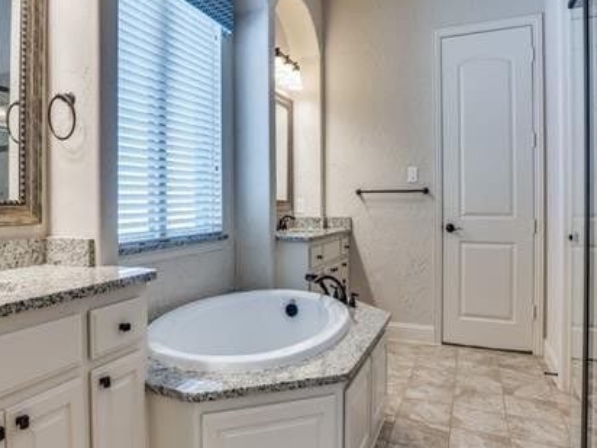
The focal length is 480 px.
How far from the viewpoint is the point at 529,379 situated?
313 cm

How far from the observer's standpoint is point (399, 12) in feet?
12.4

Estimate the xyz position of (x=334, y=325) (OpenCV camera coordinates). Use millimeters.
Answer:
(146, 440, 2115)

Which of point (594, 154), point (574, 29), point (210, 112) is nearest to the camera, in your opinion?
point (594, 154)

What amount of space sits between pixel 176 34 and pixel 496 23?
2.35 metres

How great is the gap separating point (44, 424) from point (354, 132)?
323cm

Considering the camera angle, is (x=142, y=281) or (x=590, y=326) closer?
(x=142, y=281)

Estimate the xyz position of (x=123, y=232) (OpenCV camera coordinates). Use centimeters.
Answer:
(-80, 4, 210)

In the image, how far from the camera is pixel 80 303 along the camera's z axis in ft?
4.04

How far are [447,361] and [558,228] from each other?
3.67ft

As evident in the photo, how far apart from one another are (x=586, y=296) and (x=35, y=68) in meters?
2.23

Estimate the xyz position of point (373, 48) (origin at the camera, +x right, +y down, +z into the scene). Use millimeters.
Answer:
(575, -1390, 3852)

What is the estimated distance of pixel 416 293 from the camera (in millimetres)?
3815

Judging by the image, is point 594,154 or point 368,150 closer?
point 594,154

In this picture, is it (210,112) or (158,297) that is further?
(210,112)

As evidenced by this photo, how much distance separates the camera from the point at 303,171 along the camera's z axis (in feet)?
12.9

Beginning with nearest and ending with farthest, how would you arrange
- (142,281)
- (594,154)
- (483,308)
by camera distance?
(142,281) → (594,154) → (483,308)

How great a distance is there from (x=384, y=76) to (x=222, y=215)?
6.00 feet

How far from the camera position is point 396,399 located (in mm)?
2770

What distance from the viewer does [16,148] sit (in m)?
1.58

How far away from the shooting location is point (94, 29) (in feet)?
5.21

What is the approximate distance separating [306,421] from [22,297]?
98 centimetres

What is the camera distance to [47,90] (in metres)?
1.66
